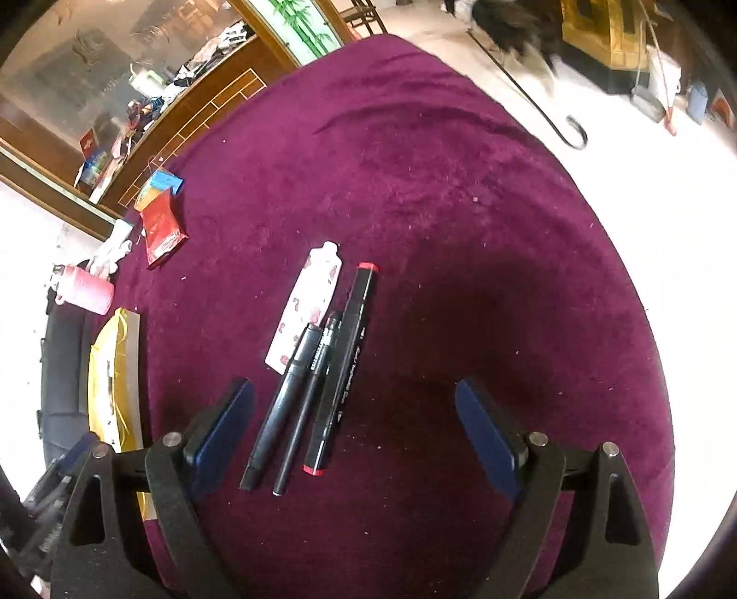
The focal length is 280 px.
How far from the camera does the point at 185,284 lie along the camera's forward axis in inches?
12.84

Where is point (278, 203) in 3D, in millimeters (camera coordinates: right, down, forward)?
(-83, -108, 289)

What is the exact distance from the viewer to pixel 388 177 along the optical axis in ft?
0.768

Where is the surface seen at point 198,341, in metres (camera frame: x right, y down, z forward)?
(-0.172, 0.042, 0.277)

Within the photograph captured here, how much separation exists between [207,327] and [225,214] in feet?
0.510

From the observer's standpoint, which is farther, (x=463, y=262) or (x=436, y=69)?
(x=436, y=69)

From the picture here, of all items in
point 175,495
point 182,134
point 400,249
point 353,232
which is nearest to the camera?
point 175,495

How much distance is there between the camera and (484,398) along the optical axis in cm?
9.4

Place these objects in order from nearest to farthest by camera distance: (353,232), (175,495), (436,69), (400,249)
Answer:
1. (175,495)
2. (400,249)
3. (353,232)
4. (436,69)

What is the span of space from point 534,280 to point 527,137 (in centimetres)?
13.9

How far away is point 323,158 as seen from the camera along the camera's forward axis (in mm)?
285

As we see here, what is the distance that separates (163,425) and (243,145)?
17.10 inches

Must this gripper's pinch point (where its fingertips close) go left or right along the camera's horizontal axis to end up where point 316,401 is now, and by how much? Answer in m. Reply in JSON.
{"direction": "left", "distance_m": 0.029}

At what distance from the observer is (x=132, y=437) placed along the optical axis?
24.3 cm

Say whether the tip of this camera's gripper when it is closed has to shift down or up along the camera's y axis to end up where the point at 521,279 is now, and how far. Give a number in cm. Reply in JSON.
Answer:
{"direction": "up", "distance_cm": 5.1}

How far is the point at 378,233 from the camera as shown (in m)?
0.219

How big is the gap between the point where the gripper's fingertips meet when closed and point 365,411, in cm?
5.9

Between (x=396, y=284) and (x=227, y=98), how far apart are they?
1152 mm

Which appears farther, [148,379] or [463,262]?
[148,379]

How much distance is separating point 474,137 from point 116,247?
0.759 meters

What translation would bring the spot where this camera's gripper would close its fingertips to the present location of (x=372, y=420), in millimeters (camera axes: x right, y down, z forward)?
(10, 40, 43)

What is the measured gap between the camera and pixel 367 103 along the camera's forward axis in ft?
0.926

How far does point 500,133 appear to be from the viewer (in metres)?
0.189

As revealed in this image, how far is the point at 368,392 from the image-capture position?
0.180 m

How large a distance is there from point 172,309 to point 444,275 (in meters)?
0.334

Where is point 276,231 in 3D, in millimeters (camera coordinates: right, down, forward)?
(-80, -72, 275)

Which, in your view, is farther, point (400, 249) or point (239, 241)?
point (239, 241)
